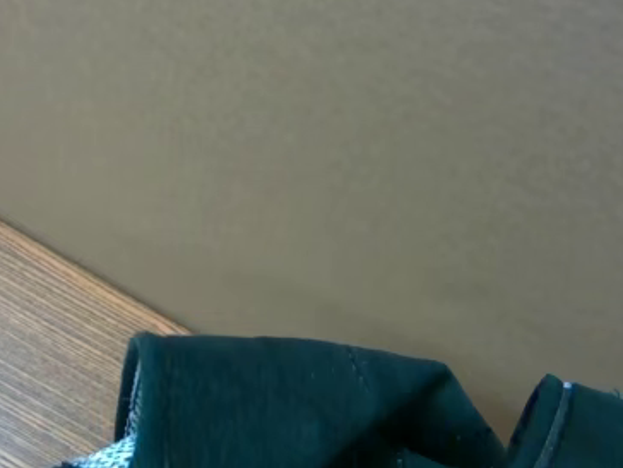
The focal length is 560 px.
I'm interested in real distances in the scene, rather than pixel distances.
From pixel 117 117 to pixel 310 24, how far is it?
0.106 m

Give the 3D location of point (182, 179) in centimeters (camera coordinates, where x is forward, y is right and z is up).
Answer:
(25.5, -6.1, 2.6)

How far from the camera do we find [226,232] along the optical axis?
0.868 feet

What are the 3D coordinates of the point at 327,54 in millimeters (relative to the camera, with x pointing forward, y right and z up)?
(197, 5, 63)

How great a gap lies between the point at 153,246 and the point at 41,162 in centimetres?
7.5

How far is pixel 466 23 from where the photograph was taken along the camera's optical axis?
0.176 meters

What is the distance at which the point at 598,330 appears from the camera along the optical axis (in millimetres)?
225

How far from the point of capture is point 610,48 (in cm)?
16.7

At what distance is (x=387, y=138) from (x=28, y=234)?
23.3cm

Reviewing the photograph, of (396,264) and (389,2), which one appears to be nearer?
(389,2)

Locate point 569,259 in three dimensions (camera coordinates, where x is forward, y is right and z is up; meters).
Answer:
(0.211, 0.093, -0.009)

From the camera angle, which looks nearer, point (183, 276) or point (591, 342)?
point (591, 342)

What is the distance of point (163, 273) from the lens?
29.8 centimetres

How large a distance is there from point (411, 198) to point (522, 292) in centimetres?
5.8

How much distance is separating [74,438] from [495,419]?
7.78 inches

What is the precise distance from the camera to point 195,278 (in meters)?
0.292

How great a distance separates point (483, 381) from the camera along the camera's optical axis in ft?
0.856

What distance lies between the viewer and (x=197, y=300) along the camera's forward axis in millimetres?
301

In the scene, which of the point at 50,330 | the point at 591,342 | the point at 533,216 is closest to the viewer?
the point at 533,216

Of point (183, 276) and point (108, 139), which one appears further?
point (183, 276)

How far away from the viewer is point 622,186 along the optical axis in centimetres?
19.0

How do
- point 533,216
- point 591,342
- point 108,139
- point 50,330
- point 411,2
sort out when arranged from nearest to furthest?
point 411,2 < point 533,216 < point 591,342 < point 108,139 < point 50,330
